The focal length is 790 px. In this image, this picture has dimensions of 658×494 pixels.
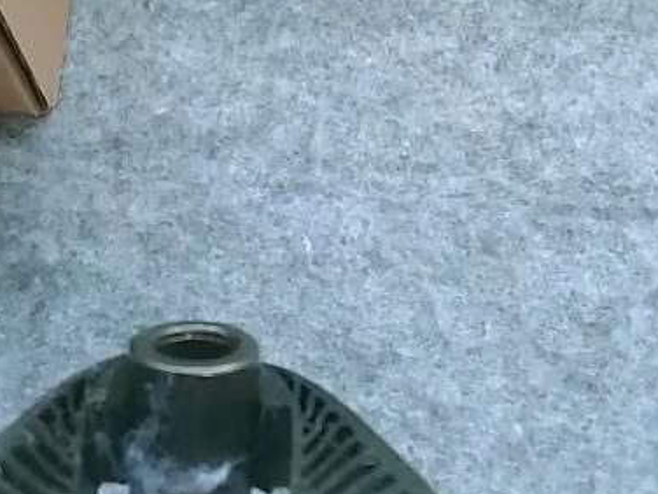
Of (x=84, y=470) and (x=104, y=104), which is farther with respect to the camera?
(x=104, y=104)

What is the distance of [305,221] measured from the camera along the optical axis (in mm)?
191

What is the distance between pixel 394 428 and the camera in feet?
0.579

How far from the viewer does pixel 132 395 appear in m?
0.107

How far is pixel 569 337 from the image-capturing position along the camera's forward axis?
0.605 feet

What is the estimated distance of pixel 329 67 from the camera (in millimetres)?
205

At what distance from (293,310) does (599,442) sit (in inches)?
2.88

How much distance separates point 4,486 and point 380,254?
11.3 cm

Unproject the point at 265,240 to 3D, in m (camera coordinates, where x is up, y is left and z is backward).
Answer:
(0.001, 0.015, -0.190)

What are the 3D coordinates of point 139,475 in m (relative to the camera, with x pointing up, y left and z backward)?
(-0.031, 0.026, -0.108)

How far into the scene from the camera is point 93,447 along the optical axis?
10.5 centimetres

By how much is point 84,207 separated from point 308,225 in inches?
2.18

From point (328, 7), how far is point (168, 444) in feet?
0.459

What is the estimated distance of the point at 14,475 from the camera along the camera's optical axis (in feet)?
0.310

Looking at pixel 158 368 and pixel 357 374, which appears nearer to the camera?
pixel 158 368

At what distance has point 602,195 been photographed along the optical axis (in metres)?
0.195

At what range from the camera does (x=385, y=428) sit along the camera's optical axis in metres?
0.177

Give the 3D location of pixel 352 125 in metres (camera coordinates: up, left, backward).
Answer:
(0.031, -0.006, -0.200)

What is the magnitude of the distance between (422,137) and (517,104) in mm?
26

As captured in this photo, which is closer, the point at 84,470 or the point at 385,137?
the point at 84,470

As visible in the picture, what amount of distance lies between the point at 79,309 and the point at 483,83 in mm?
115
